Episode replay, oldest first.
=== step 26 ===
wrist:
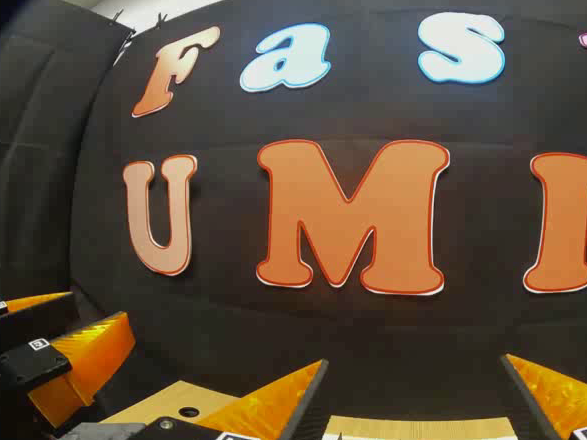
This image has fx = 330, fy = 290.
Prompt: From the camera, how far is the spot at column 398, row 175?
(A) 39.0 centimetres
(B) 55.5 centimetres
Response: (B) 55.5 centimetres

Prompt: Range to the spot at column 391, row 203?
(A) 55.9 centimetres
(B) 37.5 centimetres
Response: (A) 55.9 centimetres

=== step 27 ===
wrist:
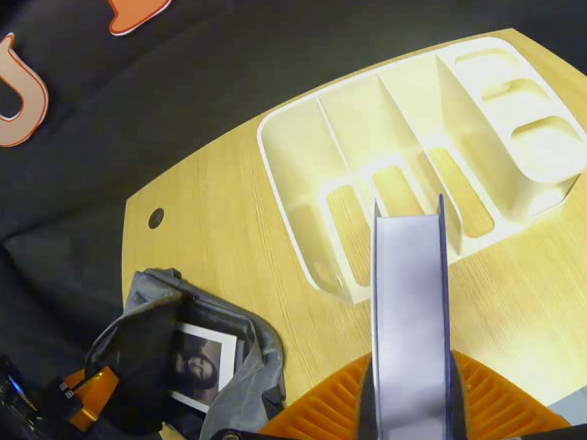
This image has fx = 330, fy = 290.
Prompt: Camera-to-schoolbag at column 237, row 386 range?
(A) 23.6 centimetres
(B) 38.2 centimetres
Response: (B) 38.2 centimetres

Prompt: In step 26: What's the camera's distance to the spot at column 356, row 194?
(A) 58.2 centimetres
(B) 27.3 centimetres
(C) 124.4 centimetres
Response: (A) 58.2 centimetres

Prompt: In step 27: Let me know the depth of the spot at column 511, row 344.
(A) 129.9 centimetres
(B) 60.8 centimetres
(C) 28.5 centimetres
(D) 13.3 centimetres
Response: (C) 28.5 centimetres

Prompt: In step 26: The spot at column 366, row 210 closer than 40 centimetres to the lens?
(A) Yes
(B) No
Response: (B) No

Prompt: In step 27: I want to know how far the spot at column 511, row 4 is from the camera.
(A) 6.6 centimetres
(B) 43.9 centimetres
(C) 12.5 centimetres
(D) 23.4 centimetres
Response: (B) 43.9 centimetres

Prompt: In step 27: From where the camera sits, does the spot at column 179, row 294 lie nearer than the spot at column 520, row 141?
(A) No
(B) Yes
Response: (A) No

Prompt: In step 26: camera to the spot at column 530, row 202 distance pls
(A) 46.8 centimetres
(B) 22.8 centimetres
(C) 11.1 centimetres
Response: (A) 46.8 centimetres

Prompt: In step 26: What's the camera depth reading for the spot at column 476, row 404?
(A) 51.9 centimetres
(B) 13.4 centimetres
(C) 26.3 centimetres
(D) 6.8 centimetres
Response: (A) 51.9 centimetres

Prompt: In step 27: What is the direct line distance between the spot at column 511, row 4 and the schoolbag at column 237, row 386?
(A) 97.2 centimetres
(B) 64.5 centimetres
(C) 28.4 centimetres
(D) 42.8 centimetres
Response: (A) 97.2 centimetres

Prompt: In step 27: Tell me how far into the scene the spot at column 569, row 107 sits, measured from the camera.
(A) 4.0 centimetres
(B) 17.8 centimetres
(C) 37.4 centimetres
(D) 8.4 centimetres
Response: (C) 37.4 centimetres

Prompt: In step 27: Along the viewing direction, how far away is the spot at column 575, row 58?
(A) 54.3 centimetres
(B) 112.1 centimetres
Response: (A) 54.3 centimetres

